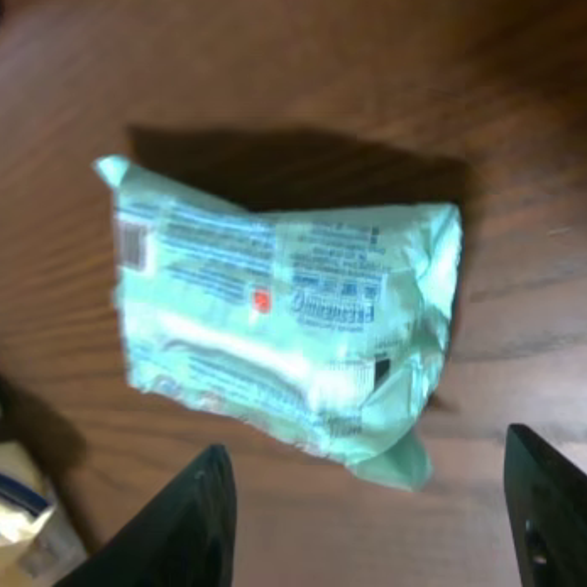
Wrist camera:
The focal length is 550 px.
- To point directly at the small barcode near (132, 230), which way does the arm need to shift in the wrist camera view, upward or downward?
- up
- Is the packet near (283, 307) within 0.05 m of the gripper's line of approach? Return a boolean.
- true
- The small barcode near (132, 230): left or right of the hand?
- left
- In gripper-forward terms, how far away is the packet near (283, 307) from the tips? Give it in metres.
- ~0.048 m
